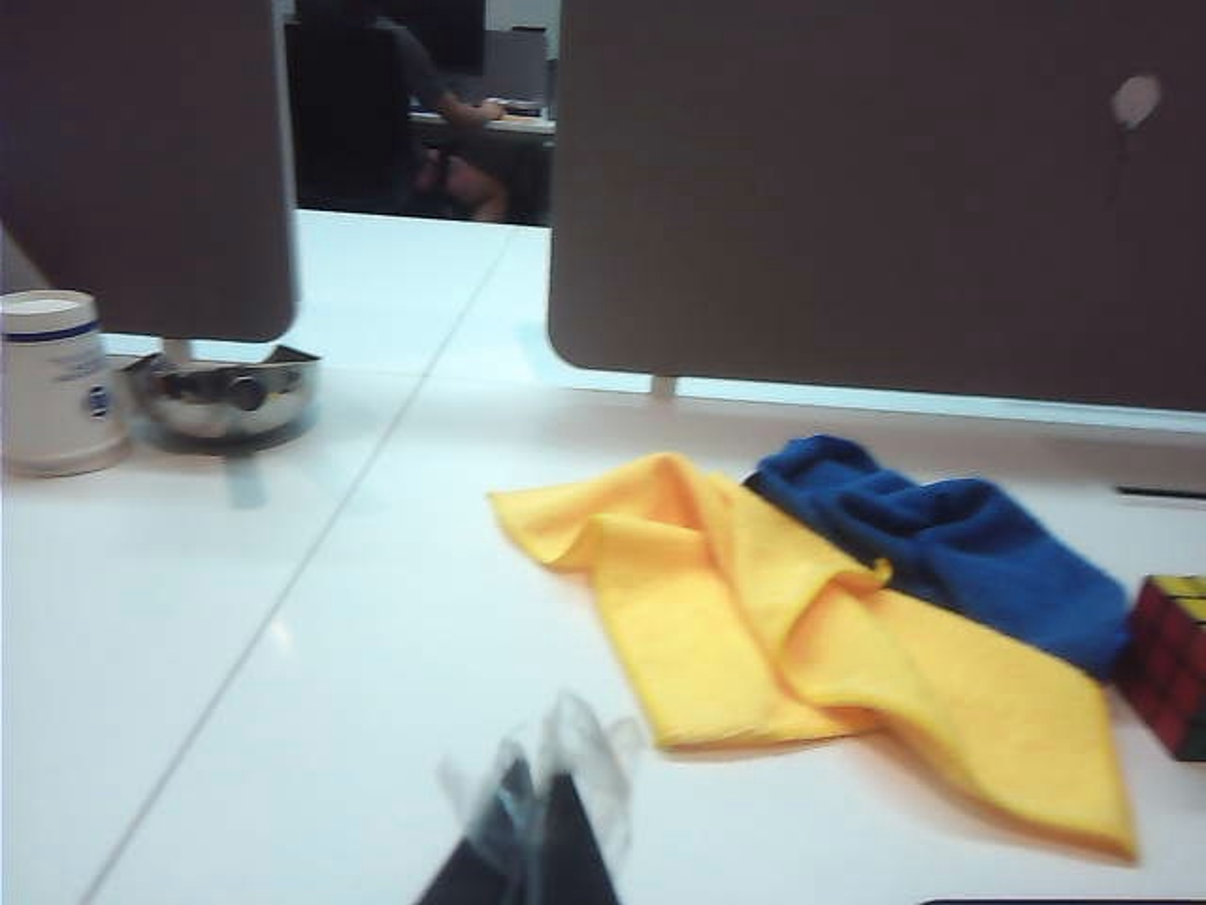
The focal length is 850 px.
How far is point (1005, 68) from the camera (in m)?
0.60
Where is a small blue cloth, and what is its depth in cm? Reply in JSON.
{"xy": [943, 538], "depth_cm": 46.6}
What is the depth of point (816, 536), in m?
0.46
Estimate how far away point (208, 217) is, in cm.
63.8
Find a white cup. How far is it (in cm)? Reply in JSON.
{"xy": [57, 383], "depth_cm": 50.1}
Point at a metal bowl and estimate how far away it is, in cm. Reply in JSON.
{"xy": [219, 396], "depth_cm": 54.5}
